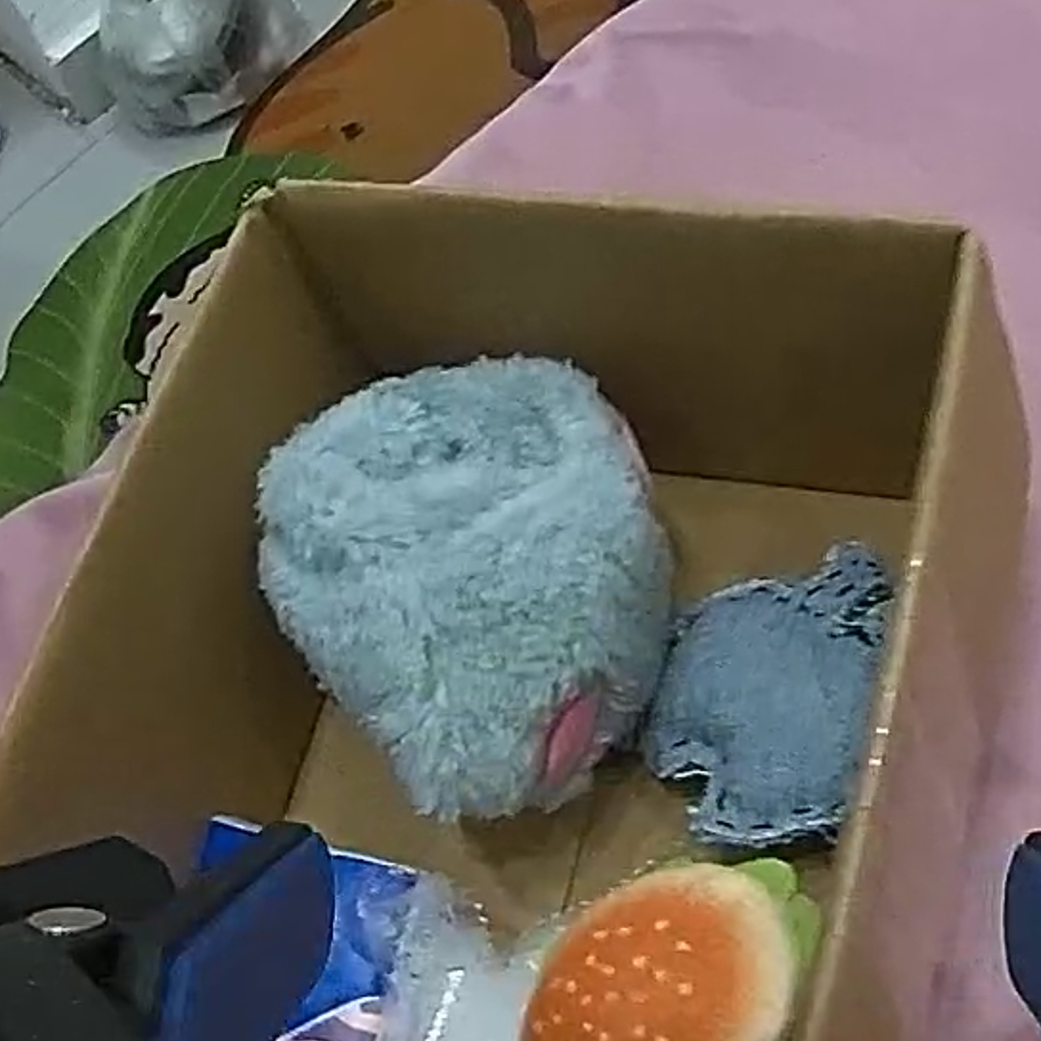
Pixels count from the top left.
- If the arm slides the burger plush located at (x=661, y=1011) to the left in the image, does that move it away from or toward the fluffy blue plush located at (x=458, y=527)?
= toward
- After a horizontal flip of the image, would the burger plush located at (x=661, y=1011) sit on the right side of the fluffy blue plush located at (x=458, y=527)?
= no
- If you stood in front of the camera looking at it, would the cardboard box located at (x=810, y=379) be on your left?
= yes
- If every pixel's y were replaced by height minus y, which side would the cardboard box located at (x=810, y=379) land on, left or right?
= right
